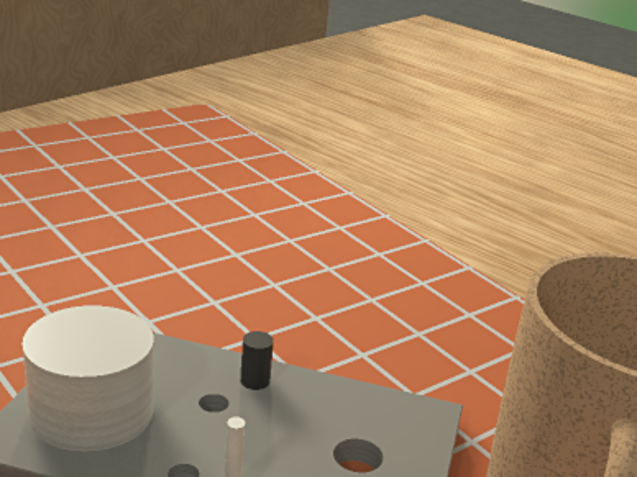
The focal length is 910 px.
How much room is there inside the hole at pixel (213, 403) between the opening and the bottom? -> 0.3 in.
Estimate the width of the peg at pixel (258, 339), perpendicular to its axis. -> 0.5 in.
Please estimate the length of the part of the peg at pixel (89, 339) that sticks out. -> 1.4 in.
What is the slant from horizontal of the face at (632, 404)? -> 90°.
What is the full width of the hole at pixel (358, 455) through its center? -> 0.8 in.
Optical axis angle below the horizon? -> 27°.
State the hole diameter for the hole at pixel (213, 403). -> 0.5 in.
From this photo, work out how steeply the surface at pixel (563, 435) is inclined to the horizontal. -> 89°.
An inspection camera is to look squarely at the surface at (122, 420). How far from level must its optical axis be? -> 0°.
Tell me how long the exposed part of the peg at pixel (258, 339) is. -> 0.8 in.
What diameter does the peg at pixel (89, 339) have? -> 1.9 in.
